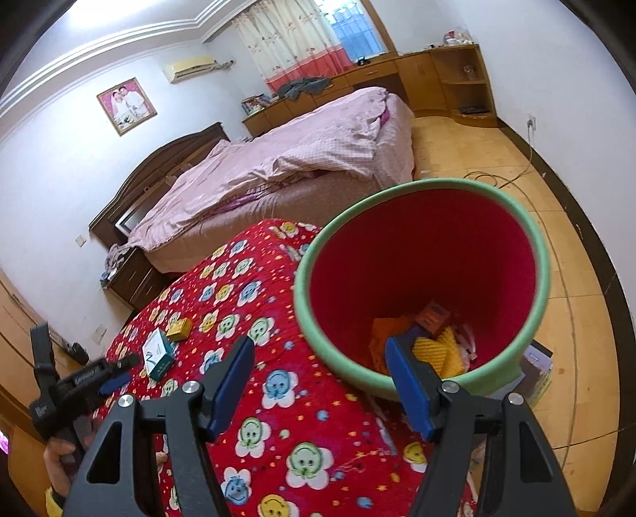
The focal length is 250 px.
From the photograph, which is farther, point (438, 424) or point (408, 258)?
point (408, 258)

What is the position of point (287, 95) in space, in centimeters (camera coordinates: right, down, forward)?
(-40.3, -236.1, 252.6)

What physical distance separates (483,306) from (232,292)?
36.9 centimetres

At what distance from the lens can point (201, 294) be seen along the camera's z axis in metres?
0.375

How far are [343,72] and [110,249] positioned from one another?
3105mm

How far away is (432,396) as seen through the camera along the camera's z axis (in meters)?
0.070

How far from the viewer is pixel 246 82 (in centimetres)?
275.5

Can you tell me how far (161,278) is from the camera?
1.752 metres

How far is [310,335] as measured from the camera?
195 mm

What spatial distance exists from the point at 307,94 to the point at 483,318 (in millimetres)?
3233

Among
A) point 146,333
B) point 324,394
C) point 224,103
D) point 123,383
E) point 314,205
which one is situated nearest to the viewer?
point 324,394

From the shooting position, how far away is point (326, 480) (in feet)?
0.402

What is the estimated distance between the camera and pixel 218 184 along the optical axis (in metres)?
1.316

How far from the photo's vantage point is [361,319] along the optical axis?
35.9 centimetres

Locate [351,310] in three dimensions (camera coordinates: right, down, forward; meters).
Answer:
(0.044, 0.046, 0.328)

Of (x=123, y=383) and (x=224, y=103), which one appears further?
(x=224, y=103)

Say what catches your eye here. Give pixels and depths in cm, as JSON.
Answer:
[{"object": "green-rimmed red bin", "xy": [421, 254], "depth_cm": 32.7}]

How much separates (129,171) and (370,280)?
8.574 ft
